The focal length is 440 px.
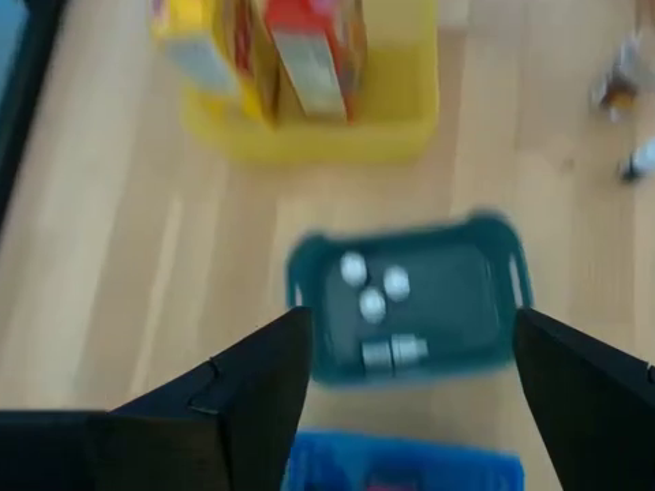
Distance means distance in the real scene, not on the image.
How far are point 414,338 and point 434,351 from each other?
1.7 cm

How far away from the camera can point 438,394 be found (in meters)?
0.317

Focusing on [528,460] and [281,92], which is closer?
[528,460]

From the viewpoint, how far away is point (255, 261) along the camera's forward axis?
0.364 m

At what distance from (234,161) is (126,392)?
0.204m

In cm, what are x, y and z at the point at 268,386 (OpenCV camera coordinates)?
(-1.0, 2.4, 7.5)

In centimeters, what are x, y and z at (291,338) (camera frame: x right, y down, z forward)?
(-0.7, 1.8, 8.7)

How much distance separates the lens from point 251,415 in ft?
0.227

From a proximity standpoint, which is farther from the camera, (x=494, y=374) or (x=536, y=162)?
(x=536, y=162)

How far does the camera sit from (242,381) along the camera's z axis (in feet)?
0.225

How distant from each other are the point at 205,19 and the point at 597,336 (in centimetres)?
33.7

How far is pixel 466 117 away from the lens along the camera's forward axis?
0.359 metres

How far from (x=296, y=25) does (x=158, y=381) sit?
10.95 inches

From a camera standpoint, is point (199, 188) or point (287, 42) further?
point (199, 188)

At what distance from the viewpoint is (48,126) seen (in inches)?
16.72

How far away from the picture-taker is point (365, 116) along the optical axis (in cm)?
37.4

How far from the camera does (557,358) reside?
0.080m

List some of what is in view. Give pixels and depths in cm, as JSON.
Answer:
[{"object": "grey-blue bin", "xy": [400, 317], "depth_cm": 33.1}]
